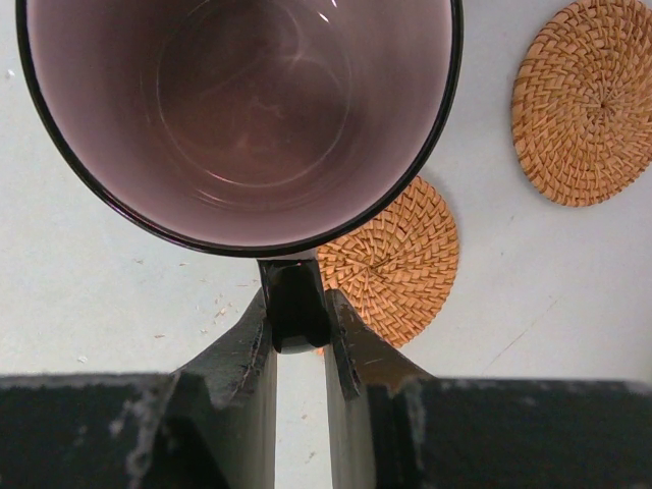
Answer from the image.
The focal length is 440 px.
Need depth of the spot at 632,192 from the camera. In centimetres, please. 26.4 centimetres
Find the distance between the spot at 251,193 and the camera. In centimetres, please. 15.3 centimetres
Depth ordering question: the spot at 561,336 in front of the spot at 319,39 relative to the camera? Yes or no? No
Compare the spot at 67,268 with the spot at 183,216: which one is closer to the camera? The spot at 183,216
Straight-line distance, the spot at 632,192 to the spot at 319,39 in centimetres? 21.4 centimetres
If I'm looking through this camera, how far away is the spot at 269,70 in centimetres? 16.1 centimetres
